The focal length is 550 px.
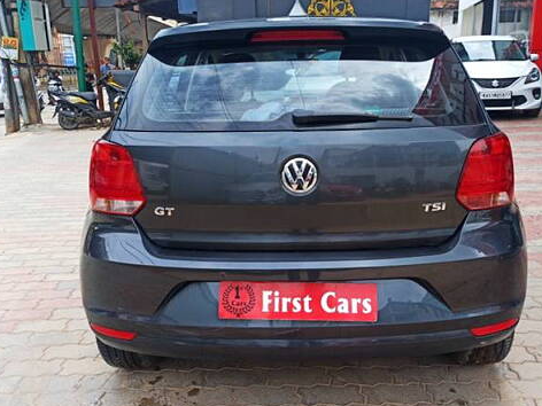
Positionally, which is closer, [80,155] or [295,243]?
[295,243]

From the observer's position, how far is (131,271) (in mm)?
2062

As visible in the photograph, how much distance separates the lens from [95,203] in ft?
7.18

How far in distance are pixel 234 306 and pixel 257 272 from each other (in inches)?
6.0

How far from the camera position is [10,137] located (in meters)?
12.3

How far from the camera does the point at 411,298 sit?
1951 millimetres

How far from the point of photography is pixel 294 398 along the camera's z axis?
2476mm

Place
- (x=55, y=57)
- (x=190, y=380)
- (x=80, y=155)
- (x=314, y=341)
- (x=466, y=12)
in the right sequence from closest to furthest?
(x=314, y=341) → (x=190, y=380) → (x=80, y=155) → (x=466, y=12) → (x=55, y=57)

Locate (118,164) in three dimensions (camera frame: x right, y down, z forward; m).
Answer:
(-0.57, -0.15, 2.11)

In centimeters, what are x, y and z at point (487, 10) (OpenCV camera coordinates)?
(833, -740, 2061)

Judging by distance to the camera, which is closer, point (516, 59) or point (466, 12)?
point (516, 59)

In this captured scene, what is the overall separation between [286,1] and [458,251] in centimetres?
969

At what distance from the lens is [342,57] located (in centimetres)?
225

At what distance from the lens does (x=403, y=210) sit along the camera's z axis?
1.97m

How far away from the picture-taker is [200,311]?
2004mm

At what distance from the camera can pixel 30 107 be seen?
13171 millimetres

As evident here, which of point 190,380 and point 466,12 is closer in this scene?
point 190,380

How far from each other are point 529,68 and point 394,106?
31.4 feet

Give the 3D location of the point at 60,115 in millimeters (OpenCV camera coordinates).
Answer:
(-4829, -2022, 12846)

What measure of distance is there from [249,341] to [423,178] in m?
0.86

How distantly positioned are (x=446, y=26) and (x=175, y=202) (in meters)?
40.5

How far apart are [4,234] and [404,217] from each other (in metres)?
4.29

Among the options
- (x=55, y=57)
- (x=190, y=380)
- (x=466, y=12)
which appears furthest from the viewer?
(x=55, y=57)
